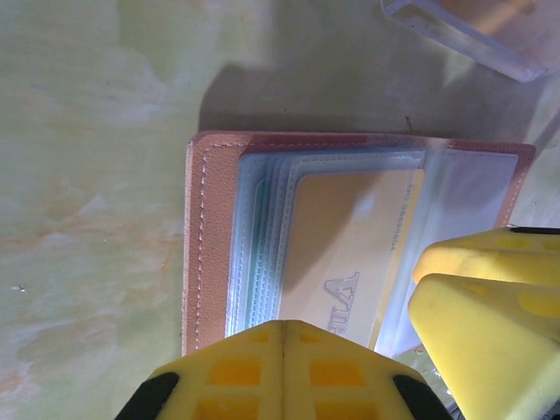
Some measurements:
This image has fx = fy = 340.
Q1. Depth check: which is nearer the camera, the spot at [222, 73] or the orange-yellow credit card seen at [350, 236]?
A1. The spot at [222, 73] is nearer the lens.

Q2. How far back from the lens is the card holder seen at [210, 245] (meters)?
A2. About 0.089 meters from the camera.

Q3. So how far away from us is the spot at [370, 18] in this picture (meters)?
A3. The spot at [370, 18] sits about 0.098 meters away.

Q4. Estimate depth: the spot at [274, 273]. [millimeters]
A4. Somewhere near 98 millimeters.

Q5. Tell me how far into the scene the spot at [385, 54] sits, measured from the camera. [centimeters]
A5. Around 10.6 centimeters.

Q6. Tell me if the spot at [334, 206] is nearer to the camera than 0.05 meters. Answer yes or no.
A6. No

